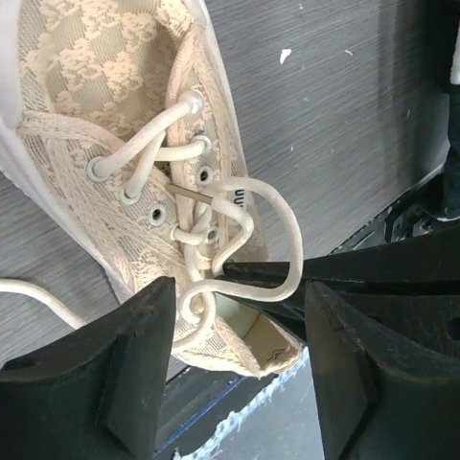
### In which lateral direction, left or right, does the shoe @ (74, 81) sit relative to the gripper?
left

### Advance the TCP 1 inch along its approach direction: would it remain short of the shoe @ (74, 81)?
yes

